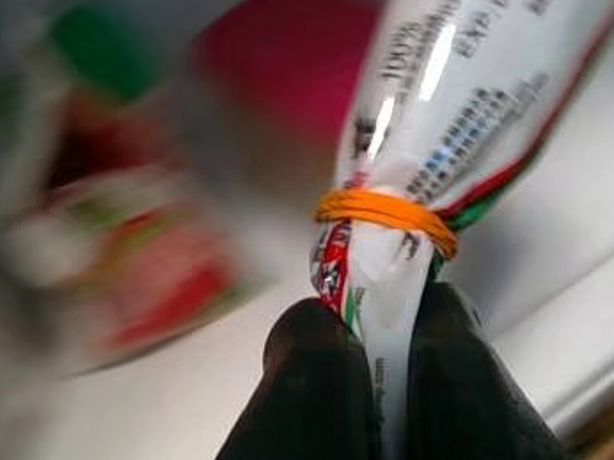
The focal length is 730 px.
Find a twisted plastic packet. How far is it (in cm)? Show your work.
Pixel: (501, 47)
Edges: (363, 67), (535, 152)
Apparent size = √((535 − 363)² + (152 − 67)²) = 192 px
Actual size ≈ 2.6 cm
Depth = focal length × actual size ÷ apparent size = 730 × 2.6 ÷ 192 = 9.9 cm
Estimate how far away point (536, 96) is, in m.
0.096
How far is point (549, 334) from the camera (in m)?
0.257
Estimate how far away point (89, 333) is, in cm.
21.6
